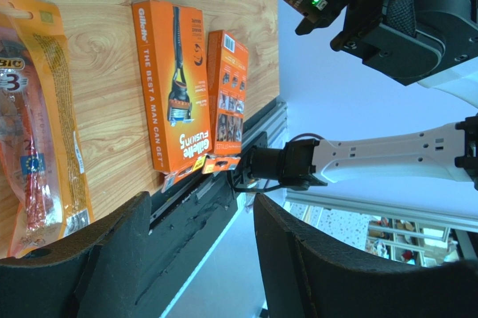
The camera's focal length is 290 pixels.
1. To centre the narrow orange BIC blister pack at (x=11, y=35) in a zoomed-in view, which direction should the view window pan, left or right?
left
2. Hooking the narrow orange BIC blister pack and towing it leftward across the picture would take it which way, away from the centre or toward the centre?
away from the centre
